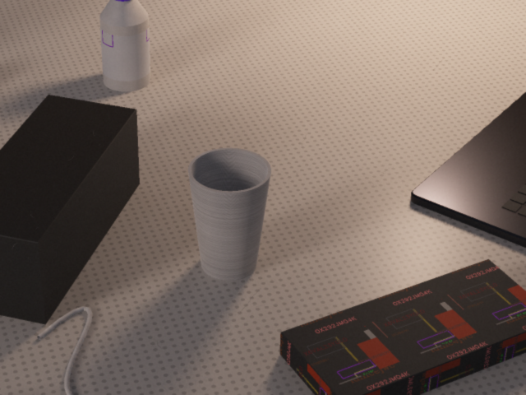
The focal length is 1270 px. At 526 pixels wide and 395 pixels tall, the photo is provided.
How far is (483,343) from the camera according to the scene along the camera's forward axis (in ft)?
3.780

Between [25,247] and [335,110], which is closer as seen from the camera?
[25,247]

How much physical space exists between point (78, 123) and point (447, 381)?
470 mm

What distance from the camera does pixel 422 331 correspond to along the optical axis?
1.165 meters

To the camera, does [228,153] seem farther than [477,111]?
No

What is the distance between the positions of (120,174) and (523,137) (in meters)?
0.482

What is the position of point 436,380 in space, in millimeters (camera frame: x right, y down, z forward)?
(155, 164, 1135)

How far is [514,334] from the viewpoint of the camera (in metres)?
1.164

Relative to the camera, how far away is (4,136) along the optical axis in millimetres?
1486

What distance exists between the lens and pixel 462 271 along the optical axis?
48.89 inches

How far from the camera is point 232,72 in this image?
1628 mm

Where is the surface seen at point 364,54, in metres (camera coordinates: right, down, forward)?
(0.134, -0.189, 1.675)

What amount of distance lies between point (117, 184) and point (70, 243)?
0.124 meters

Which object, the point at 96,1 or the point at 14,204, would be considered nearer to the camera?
the point at 14,204

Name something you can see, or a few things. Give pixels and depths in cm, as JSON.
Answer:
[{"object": "cup", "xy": [229, 211], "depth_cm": 120.8}]

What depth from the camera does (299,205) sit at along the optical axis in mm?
1380

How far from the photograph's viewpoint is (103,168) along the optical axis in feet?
4.209

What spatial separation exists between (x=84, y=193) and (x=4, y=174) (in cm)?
8.0
